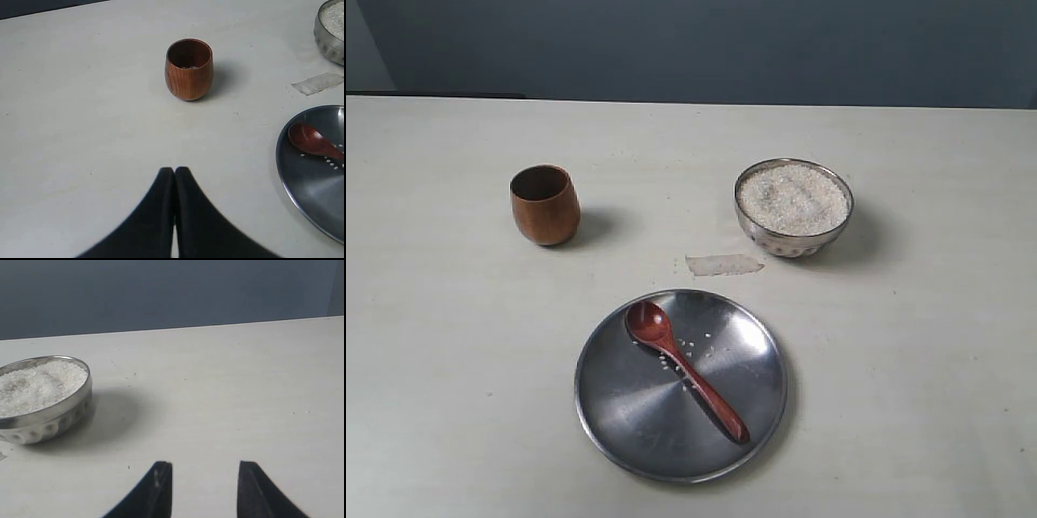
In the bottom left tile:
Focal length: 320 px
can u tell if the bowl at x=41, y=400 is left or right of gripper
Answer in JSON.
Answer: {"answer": "left"}
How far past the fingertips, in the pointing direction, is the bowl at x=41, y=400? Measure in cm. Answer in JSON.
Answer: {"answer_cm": 24.9}
